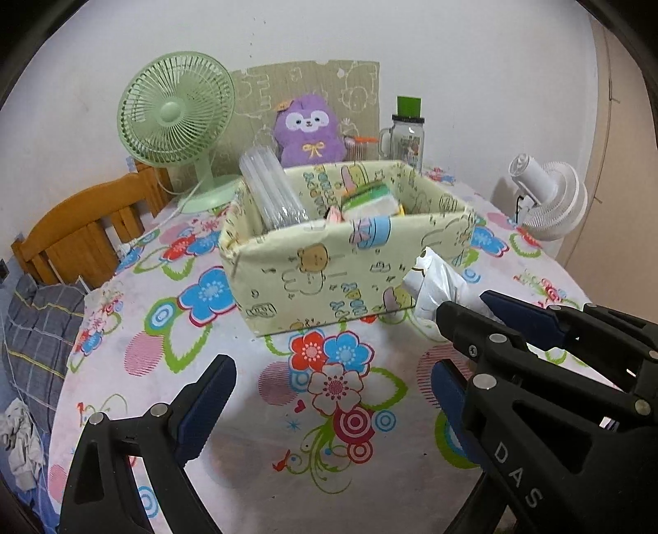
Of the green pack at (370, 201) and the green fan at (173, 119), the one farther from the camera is the green fan.
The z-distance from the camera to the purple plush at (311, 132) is 43.9 centimetres.
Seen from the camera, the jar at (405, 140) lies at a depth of 45.4 centimetres.
